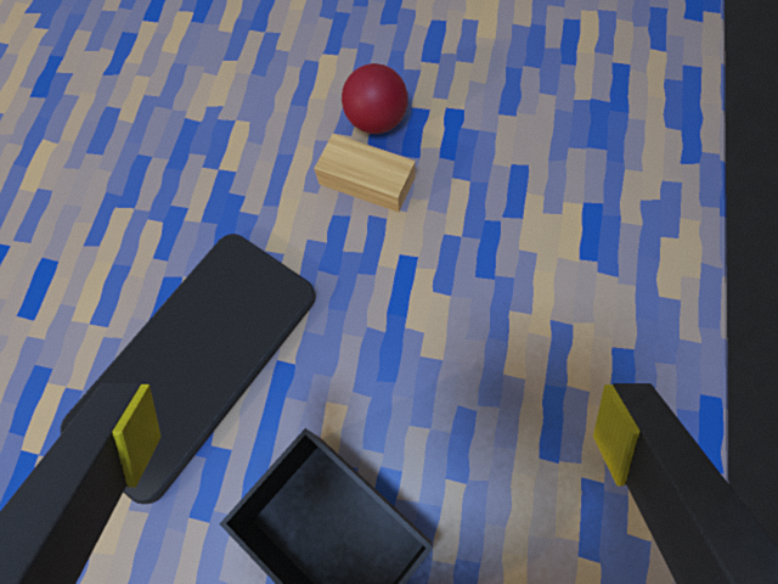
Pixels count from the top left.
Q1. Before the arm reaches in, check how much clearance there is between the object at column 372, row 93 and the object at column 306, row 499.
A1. 17.7cm.

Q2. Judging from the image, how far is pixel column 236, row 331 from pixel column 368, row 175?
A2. 11.4cm.

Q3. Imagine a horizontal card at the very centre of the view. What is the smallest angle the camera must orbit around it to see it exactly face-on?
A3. 20 degrees.

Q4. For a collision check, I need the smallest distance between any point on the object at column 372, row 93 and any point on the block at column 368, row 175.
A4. 1.0cm.

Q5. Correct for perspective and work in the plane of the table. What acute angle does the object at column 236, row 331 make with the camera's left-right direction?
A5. 54 degrees.

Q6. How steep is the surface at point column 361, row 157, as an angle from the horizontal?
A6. 0 degrees.

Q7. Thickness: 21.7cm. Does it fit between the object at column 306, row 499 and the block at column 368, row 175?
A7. Nope.

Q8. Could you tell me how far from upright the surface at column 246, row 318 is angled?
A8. 90 degrees.

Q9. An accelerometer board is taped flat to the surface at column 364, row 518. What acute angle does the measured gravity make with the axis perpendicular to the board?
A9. 0 degrees.

